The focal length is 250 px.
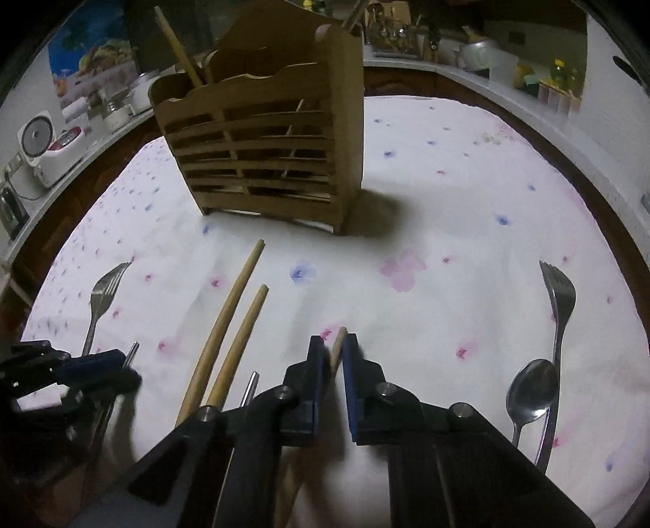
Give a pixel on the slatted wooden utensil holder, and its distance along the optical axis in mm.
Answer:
[264,154], 146 mm

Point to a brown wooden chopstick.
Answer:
(339, 339)

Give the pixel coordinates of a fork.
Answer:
(104, 297)

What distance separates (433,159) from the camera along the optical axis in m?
0.234

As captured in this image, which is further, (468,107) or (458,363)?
(468,107)

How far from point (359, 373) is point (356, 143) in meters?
0.148

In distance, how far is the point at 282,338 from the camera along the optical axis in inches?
5.21

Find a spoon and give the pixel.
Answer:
(532, 390)

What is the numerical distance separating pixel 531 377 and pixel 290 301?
0.146 metres

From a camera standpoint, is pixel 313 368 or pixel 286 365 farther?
pixel 286 365

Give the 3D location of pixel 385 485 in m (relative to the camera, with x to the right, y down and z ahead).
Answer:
(0.025, 0.093, 0.082)

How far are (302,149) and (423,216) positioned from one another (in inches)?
4.03

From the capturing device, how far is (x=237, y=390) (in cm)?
11.6

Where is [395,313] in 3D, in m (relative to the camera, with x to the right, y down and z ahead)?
(0.036, 0.019, 0.135)

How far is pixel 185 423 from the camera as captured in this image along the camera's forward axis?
0.205 feet

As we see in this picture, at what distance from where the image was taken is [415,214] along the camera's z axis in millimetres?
182

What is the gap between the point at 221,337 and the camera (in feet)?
0.442

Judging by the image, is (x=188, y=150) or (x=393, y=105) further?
(x=393, y=105)

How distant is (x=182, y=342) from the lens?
0.134 meters

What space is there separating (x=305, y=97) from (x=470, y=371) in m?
0.165

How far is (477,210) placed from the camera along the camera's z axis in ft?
0.592
